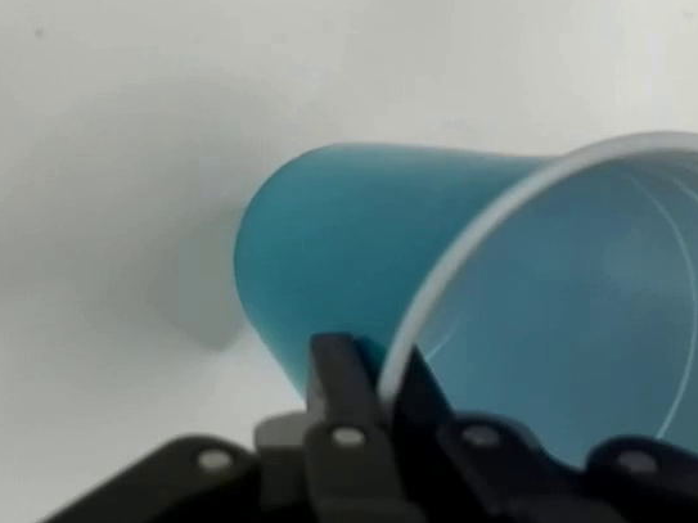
**Question:** Say whether the point at (455, 125) sits closer to the lens than the cup at (372, 228) does.
**Answer:** no

**Question:** I'm trying to figure out if the point at (599, 366) or the point at (16, 82) is closer to the camera. Which?
**Answer:** point at (599, 366)

**Question:** What's the length of the vector from the cup at (372, 228) to the point at (16, 82)? Report lengths in m. Round it. Just the number.
**Answer:** 0.16

**Question:** Distance between the point at (106, 433) and the point at (455, 125) please
Report lengths in m. Round it. Just the number.
**Answer:** 0.17

**Question:** Find the distance between the point at (14, 442) and the camera. Report lengths in m. Round it. Just the number.
**Answer:** 0.32

**Question:** What depth would a depth sensor at the camera report for the point at (368, 460)? Report lengths in m. Round it. Just the number.
**Answer:** 0.12

